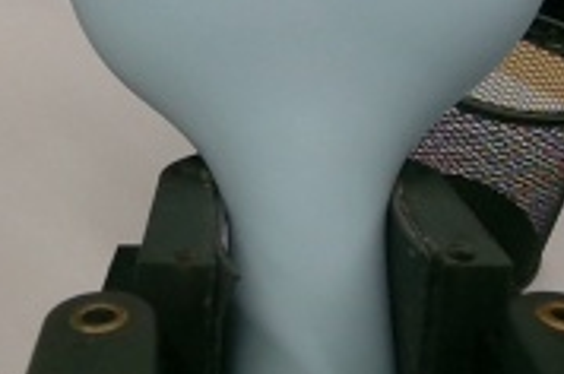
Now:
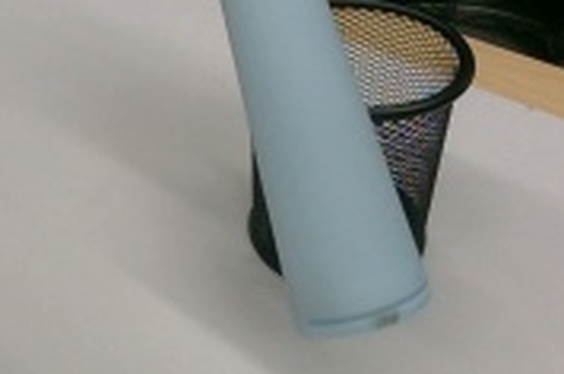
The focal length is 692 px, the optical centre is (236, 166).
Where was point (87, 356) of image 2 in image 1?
hidden
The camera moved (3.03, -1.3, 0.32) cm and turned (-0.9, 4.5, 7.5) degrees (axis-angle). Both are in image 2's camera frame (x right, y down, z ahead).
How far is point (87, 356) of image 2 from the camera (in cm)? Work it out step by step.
Match in image 1: hidden, so can't triangulate
Depth by eye ≈ 27.2 cm
